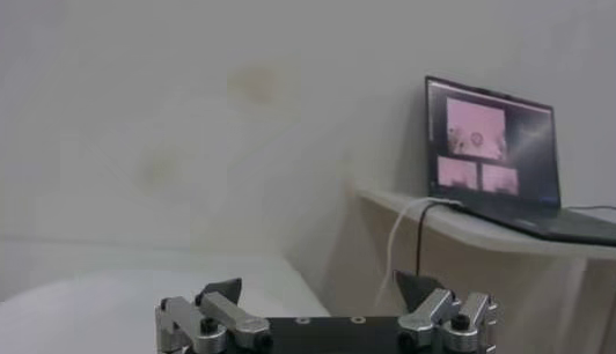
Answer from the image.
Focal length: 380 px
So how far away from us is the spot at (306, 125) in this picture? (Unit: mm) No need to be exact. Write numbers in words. seven hundred forty millimetres
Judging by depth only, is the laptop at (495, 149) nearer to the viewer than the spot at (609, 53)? yes
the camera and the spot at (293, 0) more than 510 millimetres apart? yes
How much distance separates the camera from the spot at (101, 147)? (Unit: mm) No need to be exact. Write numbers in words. six hundred thirty millimetres
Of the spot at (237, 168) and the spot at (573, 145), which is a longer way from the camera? the spot at (573, 145)
